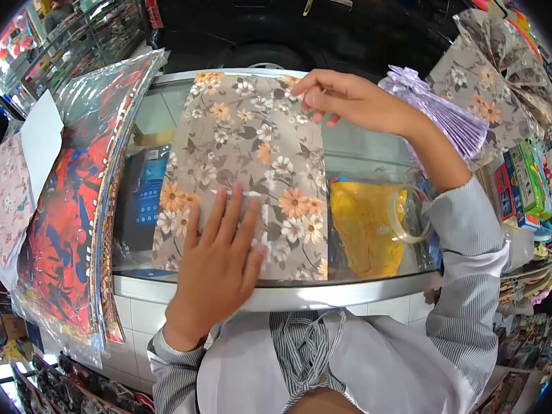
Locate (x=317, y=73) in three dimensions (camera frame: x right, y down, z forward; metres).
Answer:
(0.045, -0.145, 0.193)

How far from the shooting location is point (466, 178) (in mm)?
150

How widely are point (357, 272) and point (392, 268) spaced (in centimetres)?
8.9

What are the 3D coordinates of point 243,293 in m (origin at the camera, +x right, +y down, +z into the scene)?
(-0.033, 0.089, 0.204)

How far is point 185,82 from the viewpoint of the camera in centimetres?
30.7

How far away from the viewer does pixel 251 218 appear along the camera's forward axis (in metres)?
0.24

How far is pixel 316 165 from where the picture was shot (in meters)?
0.27

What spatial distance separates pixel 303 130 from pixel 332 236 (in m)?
0.24

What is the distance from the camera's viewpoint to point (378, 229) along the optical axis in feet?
1.43

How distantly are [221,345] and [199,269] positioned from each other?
11.2cm

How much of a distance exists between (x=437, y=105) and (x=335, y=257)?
0.34 meters

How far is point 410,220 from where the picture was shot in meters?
0.47

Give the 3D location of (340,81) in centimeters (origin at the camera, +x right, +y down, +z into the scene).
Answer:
(6.5, -12.7, 18.0)

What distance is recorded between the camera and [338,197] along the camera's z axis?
0.45 m

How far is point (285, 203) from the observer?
25.7 cm

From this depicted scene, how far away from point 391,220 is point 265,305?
205 millimetres

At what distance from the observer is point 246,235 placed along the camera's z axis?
0.768 ft
